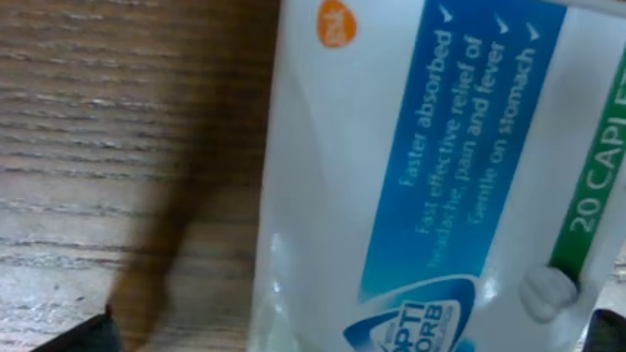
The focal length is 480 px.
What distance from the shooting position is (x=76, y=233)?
9.3 centimetres

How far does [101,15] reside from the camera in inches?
3.10

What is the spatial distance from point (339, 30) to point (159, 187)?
0.05 m

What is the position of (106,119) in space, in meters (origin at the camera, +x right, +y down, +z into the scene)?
(-0.035, -0.010, 0.085)

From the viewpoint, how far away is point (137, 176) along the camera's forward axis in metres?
0.09

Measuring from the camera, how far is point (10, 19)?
8.0cm

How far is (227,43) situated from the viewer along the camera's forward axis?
79 mm

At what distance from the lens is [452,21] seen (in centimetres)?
4.8

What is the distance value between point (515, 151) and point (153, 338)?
0.08m

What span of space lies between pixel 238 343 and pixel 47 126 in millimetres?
55

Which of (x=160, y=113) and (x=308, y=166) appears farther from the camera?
(x=160, y=113)

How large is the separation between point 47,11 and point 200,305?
59 mm

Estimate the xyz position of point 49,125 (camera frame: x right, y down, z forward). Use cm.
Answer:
(-4.5, -0.9, 8.6)

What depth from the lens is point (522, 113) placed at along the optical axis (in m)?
0.05

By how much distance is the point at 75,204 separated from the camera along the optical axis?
91mm

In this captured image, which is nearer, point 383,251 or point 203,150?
point 383,251

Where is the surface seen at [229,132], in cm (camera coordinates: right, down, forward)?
(-1.4, -0.8, 8.4)

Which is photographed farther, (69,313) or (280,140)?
(69,313)

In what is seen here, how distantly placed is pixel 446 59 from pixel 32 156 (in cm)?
7.5

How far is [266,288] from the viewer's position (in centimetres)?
6.2
